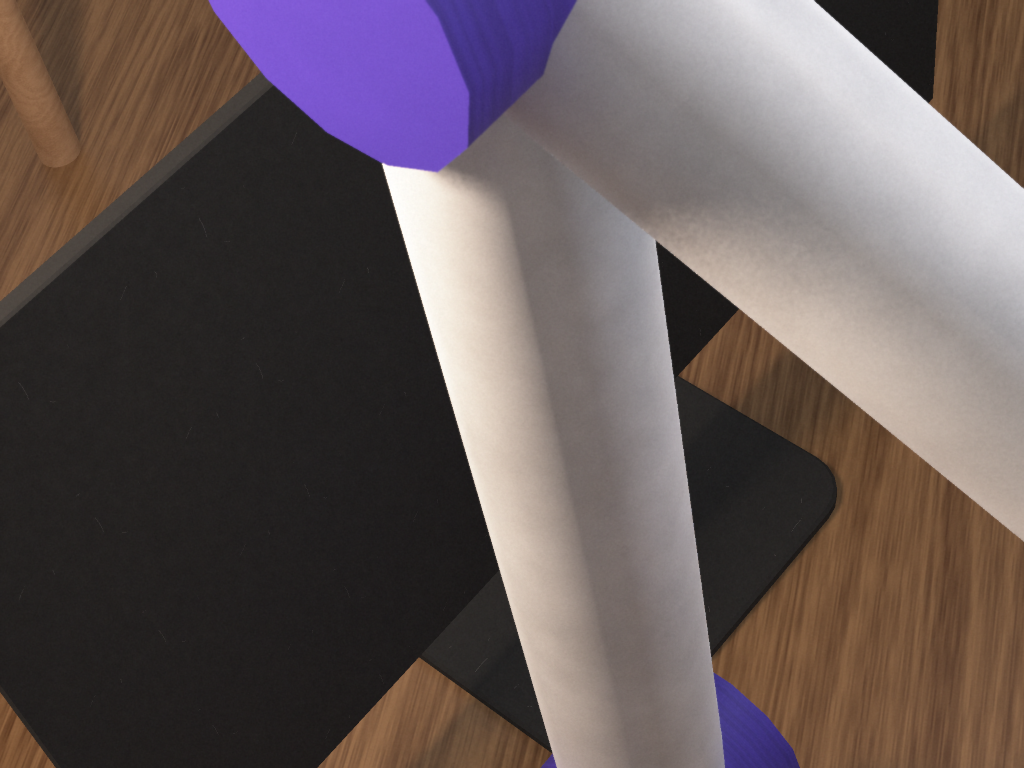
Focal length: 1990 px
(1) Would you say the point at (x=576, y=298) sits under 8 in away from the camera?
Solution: No
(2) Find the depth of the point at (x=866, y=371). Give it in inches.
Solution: 17 in
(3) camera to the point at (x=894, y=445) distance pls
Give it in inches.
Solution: 43 in
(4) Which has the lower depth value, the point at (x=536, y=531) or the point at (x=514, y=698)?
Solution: The point at (x=536, y=531)
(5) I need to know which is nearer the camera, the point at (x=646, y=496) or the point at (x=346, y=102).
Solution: The point at (x=346, y=102)
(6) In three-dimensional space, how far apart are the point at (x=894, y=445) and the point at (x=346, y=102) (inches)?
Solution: 28 in
